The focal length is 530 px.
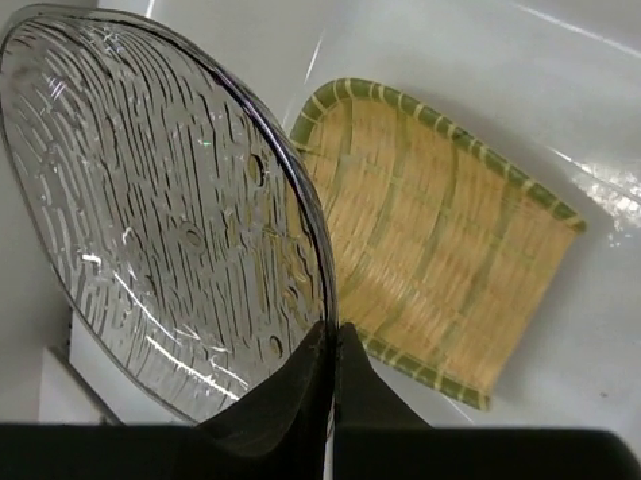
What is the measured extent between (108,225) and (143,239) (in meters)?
0.02

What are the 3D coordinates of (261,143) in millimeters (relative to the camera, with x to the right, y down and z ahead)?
(-15, -25, 138)

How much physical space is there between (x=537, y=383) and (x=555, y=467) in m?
0.31

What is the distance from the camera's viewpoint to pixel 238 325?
0.17 metres

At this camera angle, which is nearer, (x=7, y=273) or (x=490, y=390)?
(x=490, y=390)

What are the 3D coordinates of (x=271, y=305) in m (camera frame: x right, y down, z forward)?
(-0.014, 0.020, 0.159)

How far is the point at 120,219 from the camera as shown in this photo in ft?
0.61

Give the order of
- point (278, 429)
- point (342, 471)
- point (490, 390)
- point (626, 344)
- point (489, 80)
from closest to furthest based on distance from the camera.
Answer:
point (342, 471)
point (278, 429)
point (626, 344)
point (490, 390)
point (489, 80)

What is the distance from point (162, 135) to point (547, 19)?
242 mm

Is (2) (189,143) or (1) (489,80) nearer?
(2) (189,143)

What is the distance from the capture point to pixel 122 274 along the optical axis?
198 mm

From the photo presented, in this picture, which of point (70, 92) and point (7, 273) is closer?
point (70, 92)

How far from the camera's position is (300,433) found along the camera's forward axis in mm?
75

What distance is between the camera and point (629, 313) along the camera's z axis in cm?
27.3

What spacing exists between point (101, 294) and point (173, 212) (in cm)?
6.0

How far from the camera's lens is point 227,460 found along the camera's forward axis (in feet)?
0.14

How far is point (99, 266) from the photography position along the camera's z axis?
7.97 inches

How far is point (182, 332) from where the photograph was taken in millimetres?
191

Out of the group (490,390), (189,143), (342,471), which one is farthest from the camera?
(490,390)

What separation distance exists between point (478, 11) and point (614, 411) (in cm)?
25.1

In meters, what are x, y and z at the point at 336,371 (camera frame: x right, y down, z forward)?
(0.003, 0.027, 0.106)

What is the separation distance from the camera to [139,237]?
18.4cm

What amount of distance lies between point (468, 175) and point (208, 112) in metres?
0.20
